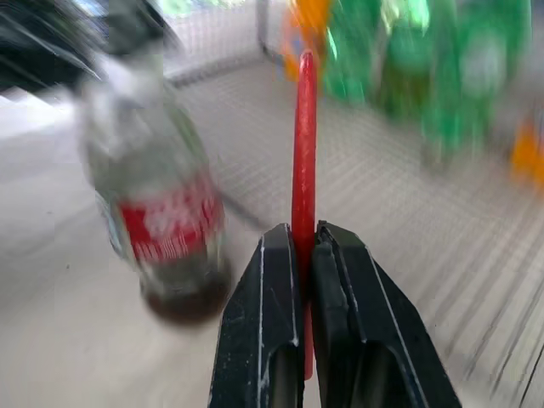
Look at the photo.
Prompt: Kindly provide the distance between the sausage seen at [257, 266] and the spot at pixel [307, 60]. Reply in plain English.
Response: I'd need a view that shows the sausage, and this one doesn't.

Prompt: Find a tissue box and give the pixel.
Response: I can't find the tissue box in this picture.

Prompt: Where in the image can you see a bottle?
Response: [166, 212]

